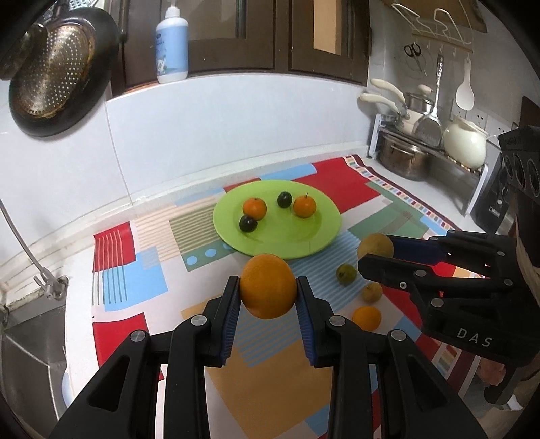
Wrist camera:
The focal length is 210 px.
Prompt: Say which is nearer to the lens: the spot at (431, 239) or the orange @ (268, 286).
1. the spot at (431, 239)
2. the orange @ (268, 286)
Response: 2. the orange @ (268, 286)

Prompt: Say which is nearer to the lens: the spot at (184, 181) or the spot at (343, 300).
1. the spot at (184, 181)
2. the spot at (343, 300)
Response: 2. the spot at (343, 300)

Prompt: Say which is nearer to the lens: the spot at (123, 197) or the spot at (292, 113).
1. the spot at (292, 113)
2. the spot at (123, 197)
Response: 2. the spot at (123, 197)

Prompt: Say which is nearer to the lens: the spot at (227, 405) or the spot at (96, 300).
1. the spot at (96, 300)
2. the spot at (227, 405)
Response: 2. the spot at (227, 405)

